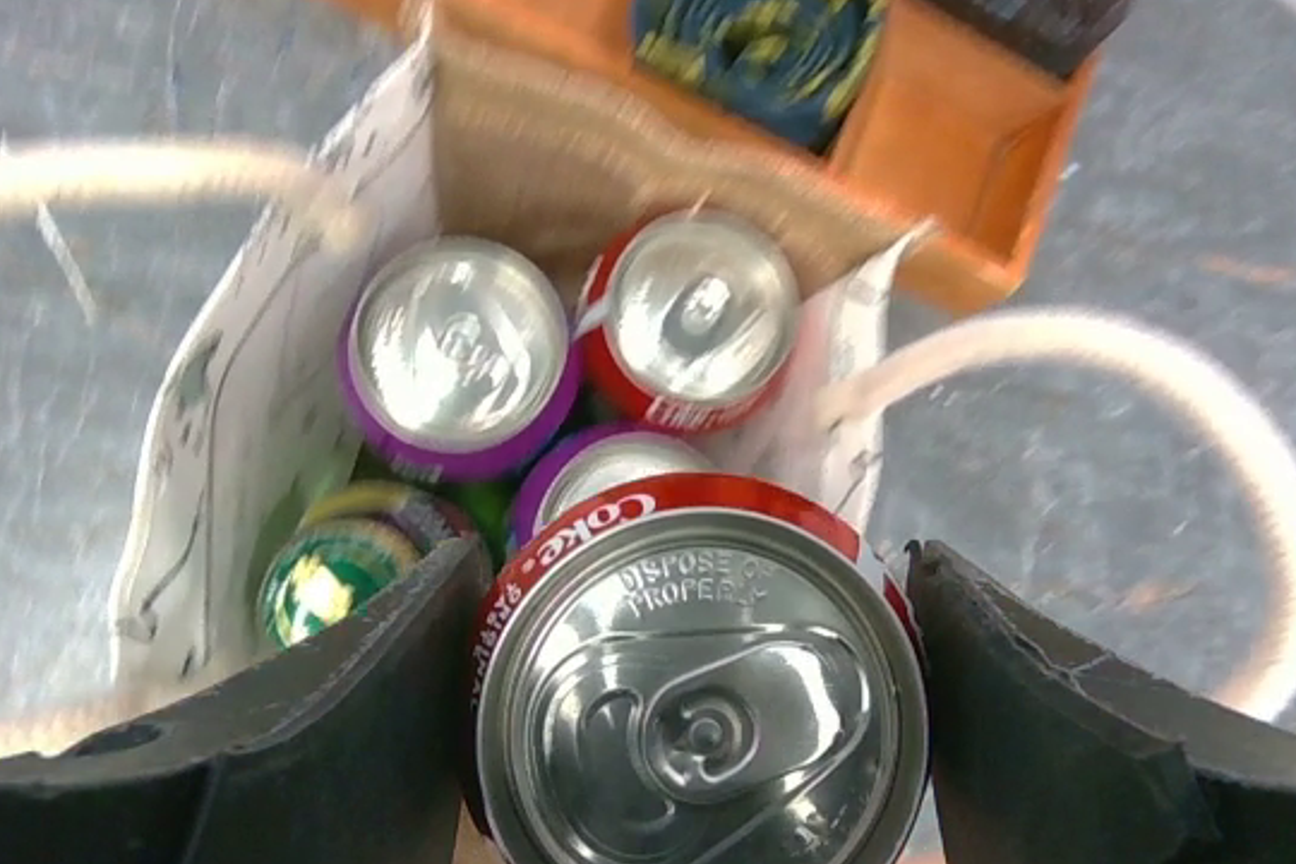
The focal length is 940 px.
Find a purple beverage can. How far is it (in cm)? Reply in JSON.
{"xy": [459, 361], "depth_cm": 24.2}
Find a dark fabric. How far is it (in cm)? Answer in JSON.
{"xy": [757, 8], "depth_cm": 36.2}
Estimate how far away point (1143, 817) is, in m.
0.068
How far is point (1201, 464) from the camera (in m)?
0.438
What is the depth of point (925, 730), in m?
0.114
